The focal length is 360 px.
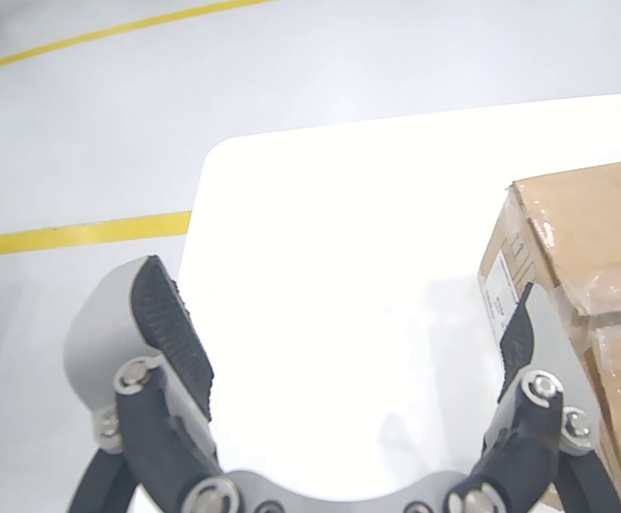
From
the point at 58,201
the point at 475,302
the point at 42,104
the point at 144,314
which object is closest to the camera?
the point at 144,314

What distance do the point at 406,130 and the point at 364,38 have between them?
4.569 ft

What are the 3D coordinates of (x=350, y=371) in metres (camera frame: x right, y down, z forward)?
(0.044, 0.126, 0.381)

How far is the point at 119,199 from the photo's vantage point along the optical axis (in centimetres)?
150.0

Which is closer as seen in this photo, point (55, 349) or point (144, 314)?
point (144, 314)

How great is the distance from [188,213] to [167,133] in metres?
0.469

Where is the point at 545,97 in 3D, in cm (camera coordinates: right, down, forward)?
(89.5, -61.1, 125.8)

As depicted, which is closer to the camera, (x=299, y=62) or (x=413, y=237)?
(x=413, y=237)

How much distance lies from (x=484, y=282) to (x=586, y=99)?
0.345 metres

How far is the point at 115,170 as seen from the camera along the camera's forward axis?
1582 millimetres

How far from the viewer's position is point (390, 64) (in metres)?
1.517

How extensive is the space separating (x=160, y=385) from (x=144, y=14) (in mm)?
2709

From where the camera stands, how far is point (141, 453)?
72mm

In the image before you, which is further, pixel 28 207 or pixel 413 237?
pixel 28 207

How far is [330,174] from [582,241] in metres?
0.344

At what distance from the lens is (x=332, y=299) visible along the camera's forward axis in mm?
424

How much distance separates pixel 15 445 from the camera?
3.662 feet

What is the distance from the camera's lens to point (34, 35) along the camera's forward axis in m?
2.370

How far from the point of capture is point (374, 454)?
0.338m

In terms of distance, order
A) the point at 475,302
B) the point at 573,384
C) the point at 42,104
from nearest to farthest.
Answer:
the point at 573,384, the point at 475,302, the point at 42,104

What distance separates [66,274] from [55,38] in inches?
70.97

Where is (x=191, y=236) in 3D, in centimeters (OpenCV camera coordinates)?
(-16.7, -2.8, 51.7)

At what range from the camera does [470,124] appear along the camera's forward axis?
0.495 meters
